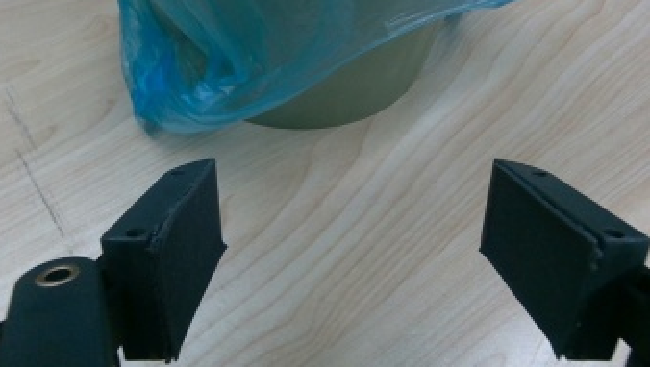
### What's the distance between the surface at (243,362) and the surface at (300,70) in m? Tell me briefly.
Close to 0.123 metres.

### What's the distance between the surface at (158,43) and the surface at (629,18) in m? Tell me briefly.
Close to 0.328 metres.

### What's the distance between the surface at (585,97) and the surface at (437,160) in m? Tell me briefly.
Close to 0.114 metres.

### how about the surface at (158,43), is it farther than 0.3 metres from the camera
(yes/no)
no

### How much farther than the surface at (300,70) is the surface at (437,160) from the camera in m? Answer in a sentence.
Depth difference is 0.044 metres.

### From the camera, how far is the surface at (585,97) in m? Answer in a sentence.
It's roughly 0.258 metres from the lens.

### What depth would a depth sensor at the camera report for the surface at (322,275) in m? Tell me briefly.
Roughly 0.186 metres.

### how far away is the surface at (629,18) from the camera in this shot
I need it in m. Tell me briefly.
0.307 metres.

